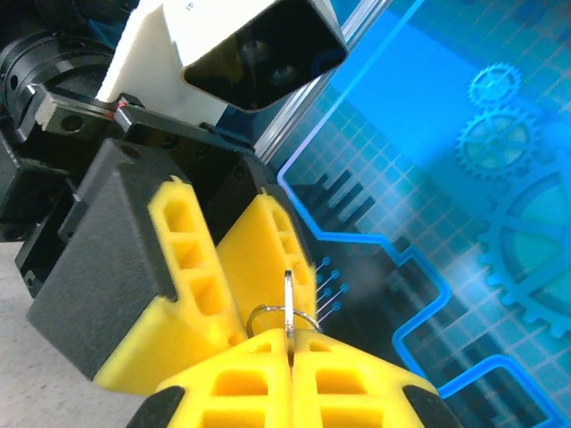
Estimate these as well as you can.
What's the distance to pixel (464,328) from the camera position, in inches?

23.1 in

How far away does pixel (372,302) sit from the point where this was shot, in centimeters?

69.7 cm

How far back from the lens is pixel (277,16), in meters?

0.093 m

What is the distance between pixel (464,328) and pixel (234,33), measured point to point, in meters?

0.631 m

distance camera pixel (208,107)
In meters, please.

0.138 m

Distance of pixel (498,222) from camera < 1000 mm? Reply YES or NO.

YES

